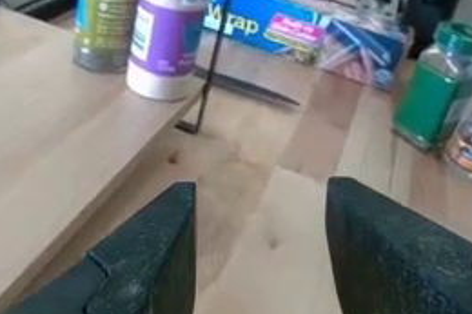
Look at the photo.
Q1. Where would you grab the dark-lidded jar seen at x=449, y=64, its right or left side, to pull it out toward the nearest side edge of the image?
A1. right

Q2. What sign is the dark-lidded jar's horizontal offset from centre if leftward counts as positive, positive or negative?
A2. negative

